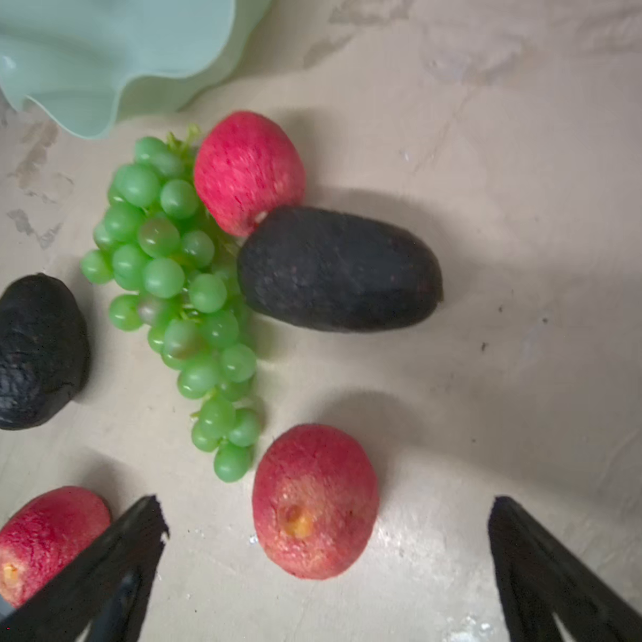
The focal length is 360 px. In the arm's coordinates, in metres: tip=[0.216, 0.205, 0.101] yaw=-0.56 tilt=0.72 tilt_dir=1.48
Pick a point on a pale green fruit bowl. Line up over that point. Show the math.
Pale green fruit bowl: pixel (69, 52)
Where the gripper would land: (390, 455)
Error right in the image ≈ -0.205 m
Error up in the image ≈ 0.244 m
Image right, in the arm's axes = (cos(yaw), sin(yaw)) = (cos(-0.56), sin(-0.56)) = (0.847, -0.531)
Image up, in the arm's axes = (-sin(yaw), cos(yaw)) = (0.531, 0.847)
Move = error right × image right + error up × image up = -0.205 × (0.847, -0.531) + 0.244 × (0.531, 0.847) = (-0.044, 0.316) m
Target = tip + move = (0.216, 0.205) + (-0.044, 0.316) = (0.172, 0.521) m
Distance to move = √((-0.044)² + 0.316²) = 0.319 m
Lined up before moving (within 0.02 m)? 0.319 ≥ 0.02, so no
